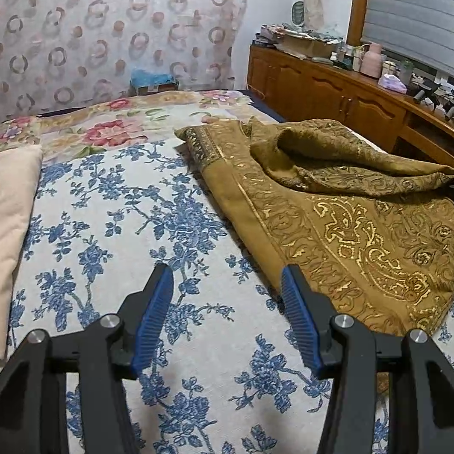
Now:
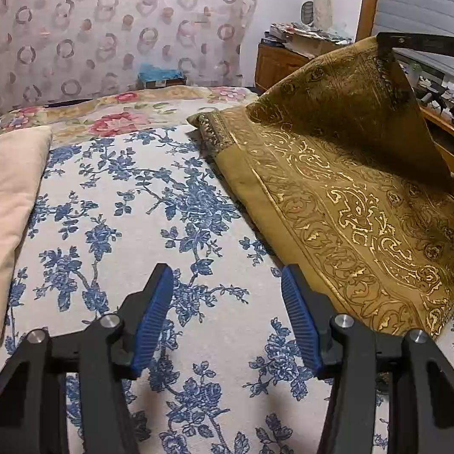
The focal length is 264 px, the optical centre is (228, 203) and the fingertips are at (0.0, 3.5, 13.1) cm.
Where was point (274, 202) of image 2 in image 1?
[260, 219]
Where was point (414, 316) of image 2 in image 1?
[400, 328]
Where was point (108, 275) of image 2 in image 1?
[101, 296]
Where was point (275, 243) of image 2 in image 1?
[261, 260]
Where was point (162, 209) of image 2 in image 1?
[150, 228]
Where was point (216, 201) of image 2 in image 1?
[203, 218]
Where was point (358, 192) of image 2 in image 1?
[346, 203]
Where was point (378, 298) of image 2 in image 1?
[363, 311]
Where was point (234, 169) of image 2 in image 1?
[221, 185]
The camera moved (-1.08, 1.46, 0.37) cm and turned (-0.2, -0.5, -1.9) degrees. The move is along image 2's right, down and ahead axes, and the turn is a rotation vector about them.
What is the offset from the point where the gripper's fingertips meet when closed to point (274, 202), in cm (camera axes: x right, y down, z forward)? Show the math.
Match in image 1: (260, 219)
Lens distortion: small
With the camera's turn undone = (260, 219) rotated by (0.2, 0.5, 1.9) degrees = (262, 219)
Disparity in y = 219 - 202 = 17 px
Pixels from centre = 219 - 203 = 16 px
Depth = (focal length × move down - pixels from centre × move ahead) / disparity = (264 × 1.46 - 16 × 0.37) / 17 = (385.44 - 5.92) / 17 = 379.52 / 17 = 22.3 cm
Right of the camera = (x - centre x) × depth / focal length = (274 - 228) × 22.3 / 264 = 3.9 cm
Down from the camera = (y - centre y) × depth / focal length = (202 - 203) × 22.3 / 264 = -0.1 cm
From the fingertips = (right, down, depth) - fingertips = (3.9, -0.1, 22.3) - (0.0, 3.5, 13.1) = (3.9, -3.6, 9.2) cm
Between the fingers? no
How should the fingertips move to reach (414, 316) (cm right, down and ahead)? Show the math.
Match in image 1: (400, 328)
Lens distortion: too large to triangulate
Depth by eye ≈ 13.4 cm
Right of the camera ≈ 12.7 cm
Down from the camera ≈ 7.7 cm
From the fingertips = (right, down, depth) - fingertips = (12.7, 7.7, 13.4) - (0.0, 3.5, 13.1) = (12.7, 4.2, 0.3) cm
Between the fingers? no
